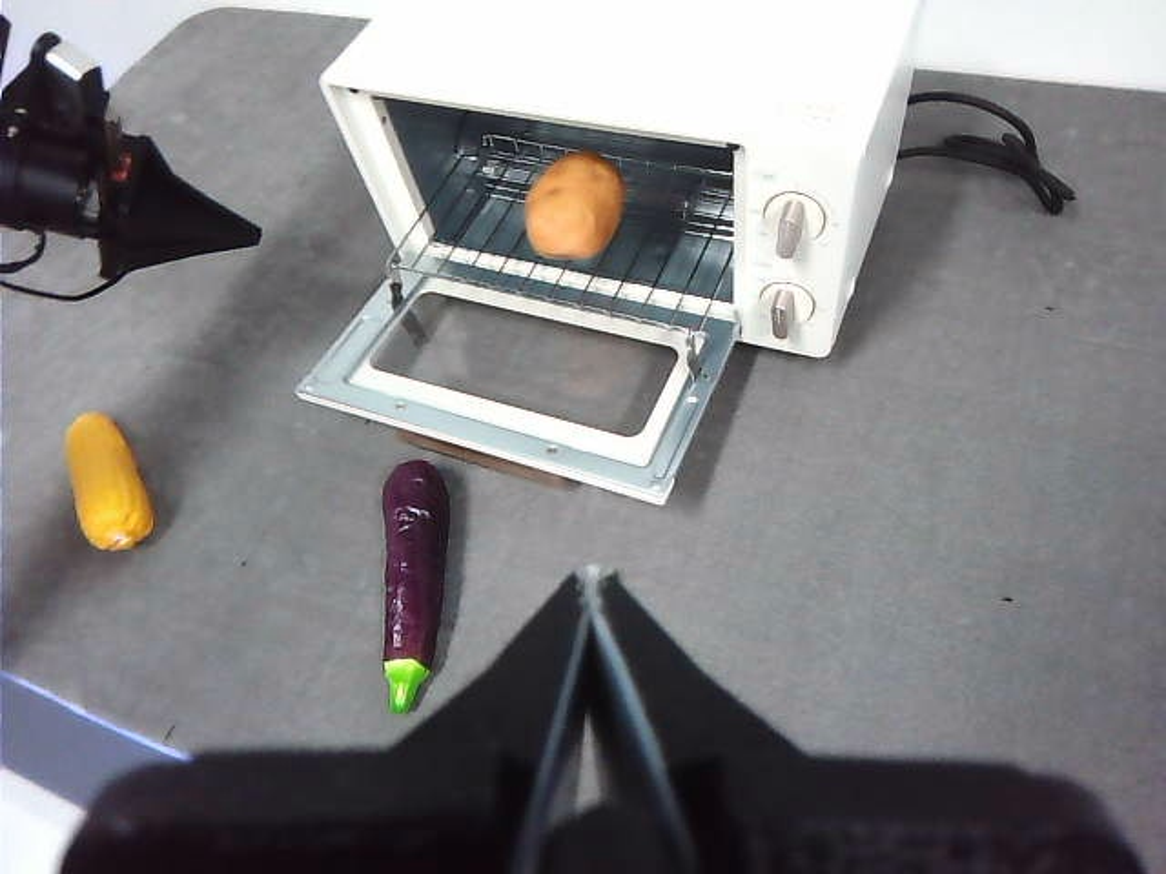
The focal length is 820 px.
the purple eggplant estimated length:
162 mm
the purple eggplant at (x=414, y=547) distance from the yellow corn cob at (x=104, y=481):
245 mm
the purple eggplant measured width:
38 mm
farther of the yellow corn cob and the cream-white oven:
the yellow corn cob
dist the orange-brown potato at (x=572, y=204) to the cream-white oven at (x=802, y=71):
164 mm
